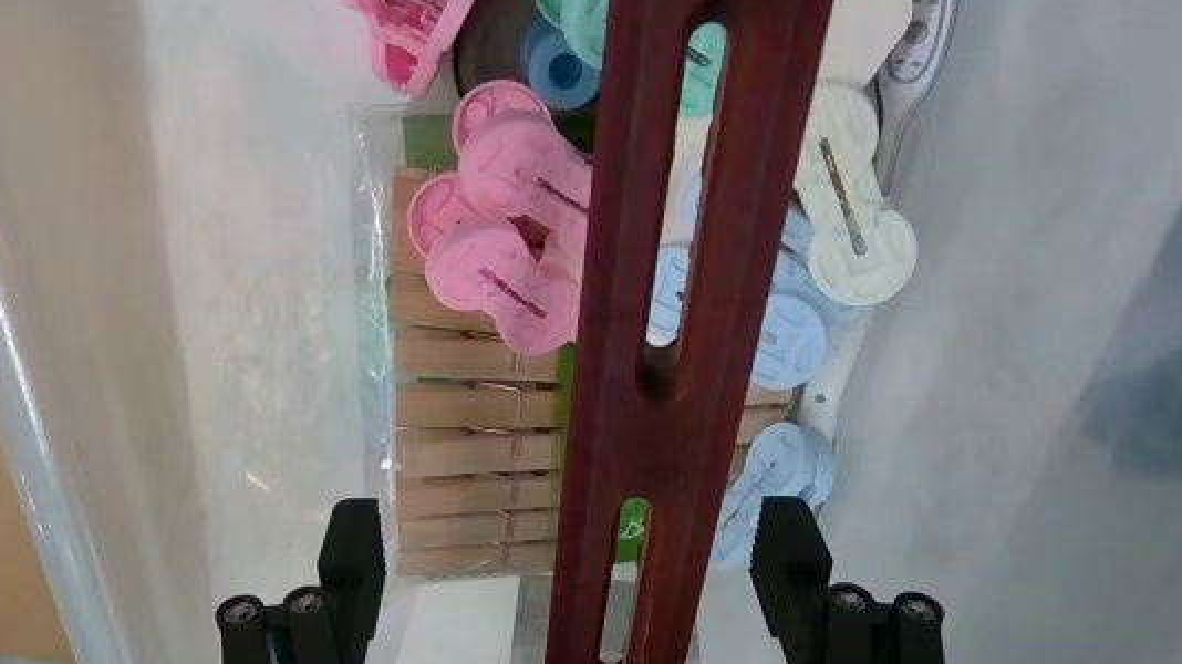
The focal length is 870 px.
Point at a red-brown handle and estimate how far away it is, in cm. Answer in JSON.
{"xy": [704, 279], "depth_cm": 9.9}
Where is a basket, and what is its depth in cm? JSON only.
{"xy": [7, 346], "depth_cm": 12.4}
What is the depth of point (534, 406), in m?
0.257
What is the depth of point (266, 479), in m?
0.293
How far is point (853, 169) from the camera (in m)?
0.209
